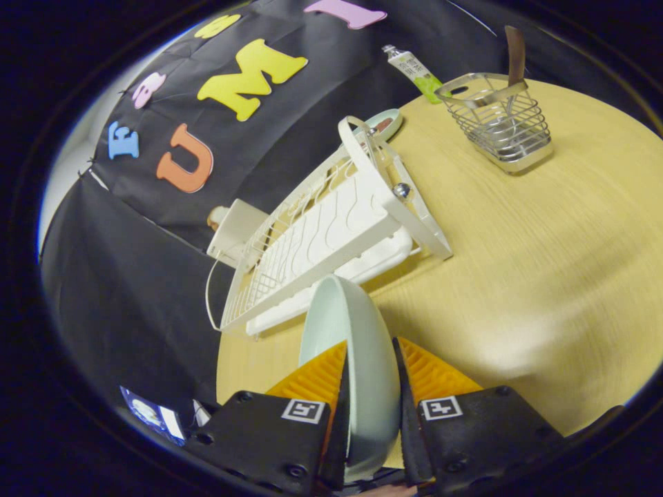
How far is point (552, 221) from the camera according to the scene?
114 millimetres

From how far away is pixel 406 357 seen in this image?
10.5 cm

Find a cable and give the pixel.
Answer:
(207, 293)

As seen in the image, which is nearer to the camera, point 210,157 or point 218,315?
point 210,157

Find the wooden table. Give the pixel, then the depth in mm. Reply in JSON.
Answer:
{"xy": [544, 276], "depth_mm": 107}

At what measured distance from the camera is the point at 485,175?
0.199 meters

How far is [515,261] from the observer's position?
0.134m

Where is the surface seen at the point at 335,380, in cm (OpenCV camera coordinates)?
(-0.1, 7.2, 8.8)

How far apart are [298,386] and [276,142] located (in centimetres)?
83.7

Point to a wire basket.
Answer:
(499, 124)

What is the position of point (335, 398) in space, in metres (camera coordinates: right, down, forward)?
(-0.002, 0.073, 0.074)

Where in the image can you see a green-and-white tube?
(414, 69)

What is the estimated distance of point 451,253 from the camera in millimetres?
184

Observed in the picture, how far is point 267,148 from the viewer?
0.730 metres

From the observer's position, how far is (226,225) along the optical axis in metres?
0.595

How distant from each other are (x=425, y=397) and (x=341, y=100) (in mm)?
832

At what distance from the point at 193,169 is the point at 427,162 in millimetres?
915

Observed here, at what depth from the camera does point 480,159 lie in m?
0.214

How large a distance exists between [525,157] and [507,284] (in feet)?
0.475

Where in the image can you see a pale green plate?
[354, 344]

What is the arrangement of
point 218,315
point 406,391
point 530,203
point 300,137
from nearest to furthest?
point 406,391, point 530,203, point 300,137, point 218,315

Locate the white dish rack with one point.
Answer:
(330, 234)

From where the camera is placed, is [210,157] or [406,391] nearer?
[406,391]
